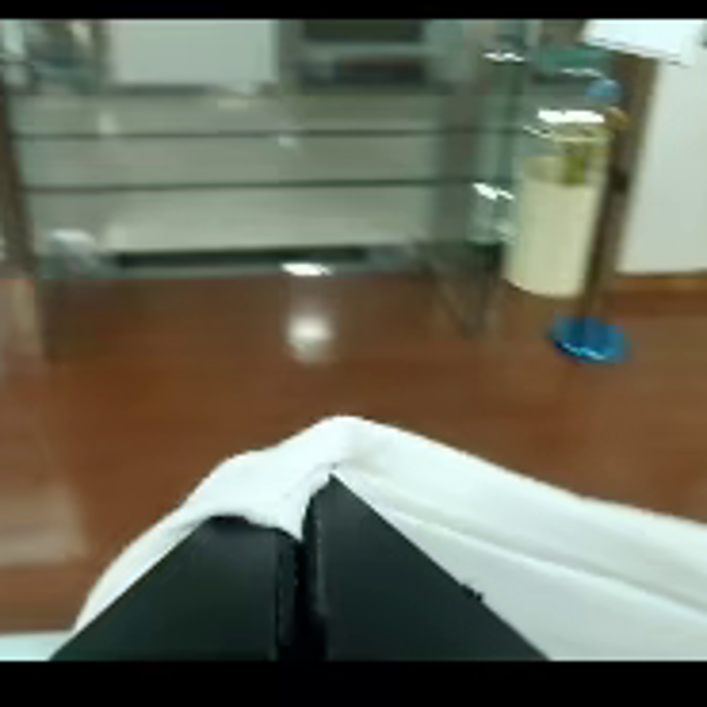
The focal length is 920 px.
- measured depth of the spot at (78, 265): 1.52 meters
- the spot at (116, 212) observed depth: 1.48 meters
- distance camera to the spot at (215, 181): 1.48 meters
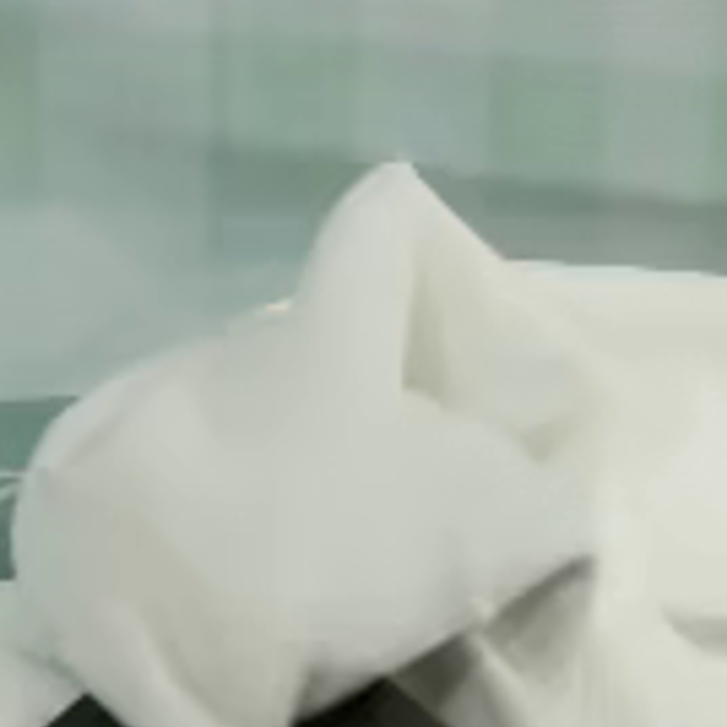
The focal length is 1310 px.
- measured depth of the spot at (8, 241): 0.27 meters
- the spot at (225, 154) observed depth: 0.29 meters
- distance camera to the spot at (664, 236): 0.37 meters
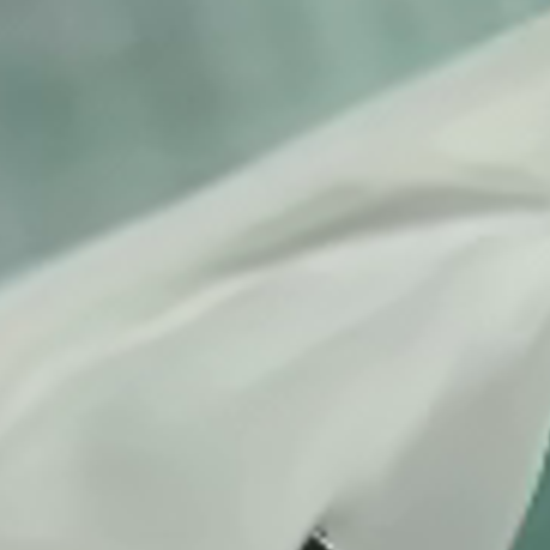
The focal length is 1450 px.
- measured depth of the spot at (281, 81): 0.59 meters
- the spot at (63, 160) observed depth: 0.50 meters
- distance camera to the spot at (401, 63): 0.66 meters
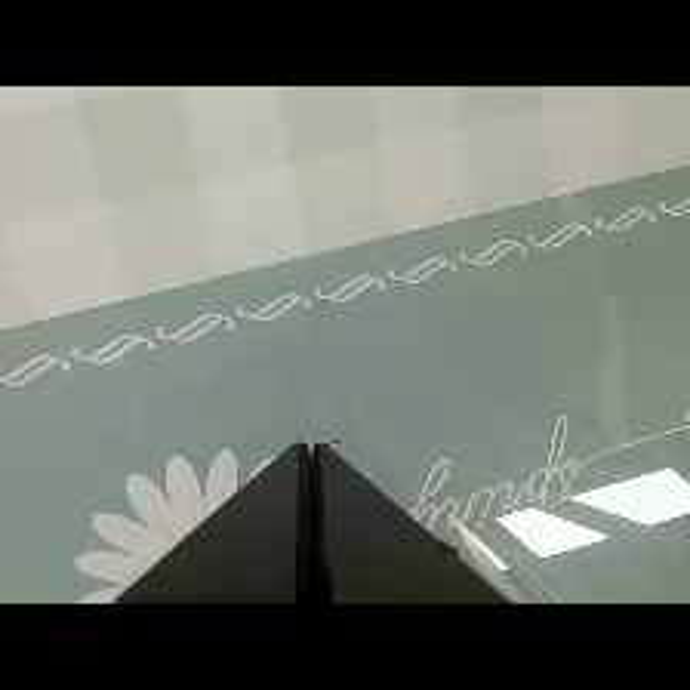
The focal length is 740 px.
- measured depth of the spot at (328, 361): 0.33 meters
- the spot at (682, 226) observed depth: 0.36 meters
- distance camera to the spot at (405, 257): 0.33 meters
